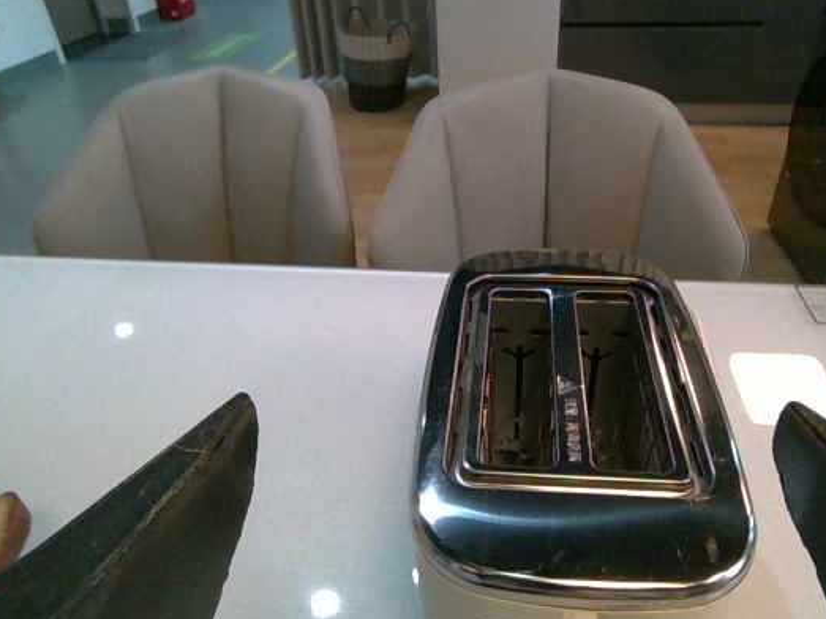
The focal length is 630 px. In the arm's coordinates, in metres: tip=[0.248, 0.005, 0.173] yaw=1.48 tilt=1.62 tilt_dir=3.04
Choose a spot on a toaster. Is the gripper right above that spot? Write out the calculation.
Toaster: pixel (581, 540)
Going straight down, the gripper lands: below the picture
Error right in the picture ≈ 0.037 m
Error up in the picture ≈ 0.100 m
Picture right, in the arm's axes = (cos(yaw), sin(yaw)) = (cos(1.48), sin(1.48)) = (0.091, 0.996)
Picture up, in the arm's axes = (-sin(yaw), cos(yaw)) = (-0.996, 0.091)
Move = error right * picture right + error up * picture up = 0.037 * (0.091, 0.996) + 0.100 * (-0.996, 0.091) = (-0.096, 0.046) m
Target = tip + move = (0.248, 0.005) + (-0.096, 0.046) = (0.152, 0.051) m
Distance to move = sqrt((-0.096)^2 + 0.046^2) = 0.106 m
Lined up (within 0.02 m)? 0.106 >= 0.02, so no
